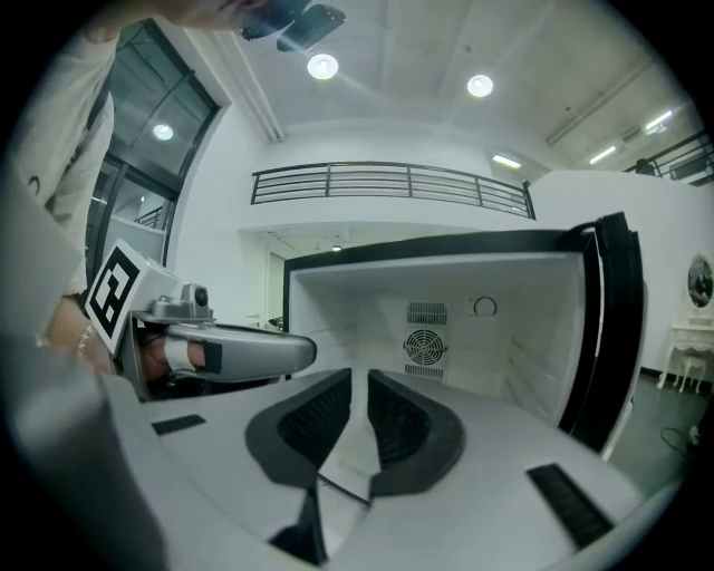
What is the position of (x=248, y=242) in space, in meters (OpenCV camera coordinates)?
(-2.290, -0.921, 3.062)

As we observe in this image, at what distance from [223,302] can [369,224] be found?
2864 millimetres

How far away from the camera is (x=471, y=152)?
2.979 metres

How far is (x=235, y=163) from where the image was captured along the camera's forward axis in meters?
2.271

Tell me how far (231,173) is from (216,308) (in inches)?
93.81

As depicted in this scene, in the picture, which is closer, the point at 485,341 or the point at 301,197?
the point at 485,341

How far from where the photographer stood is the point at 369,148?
2.935 meters

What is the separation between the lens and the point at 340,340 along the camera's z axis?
1.263 feet

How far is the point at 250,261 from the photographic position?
318.5 cm

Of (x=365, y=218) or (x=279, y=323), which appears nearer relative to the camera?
(x=365, y=218)

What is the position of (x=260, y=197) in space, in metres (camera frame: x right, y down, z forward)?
(-1.969, -1.787, 2.860)

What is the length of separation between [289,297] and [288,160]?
4.061 m

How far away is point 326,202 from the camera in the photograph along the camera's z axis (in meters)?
2.672

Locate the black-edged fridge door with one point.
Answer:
[608, 335]

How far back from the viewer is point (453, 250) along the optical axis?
5.94 inches

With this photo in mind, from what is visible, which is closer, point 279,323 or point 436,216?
point 436,216

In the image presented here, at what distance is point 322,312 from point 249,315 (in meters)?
3.677

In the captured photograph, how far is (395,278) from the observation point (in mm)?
248

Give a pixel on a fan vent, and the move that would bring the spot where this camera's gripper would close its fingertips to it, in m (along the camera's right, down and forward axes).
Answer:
(426, 347), offset (0.157, 0.081, 0.239)
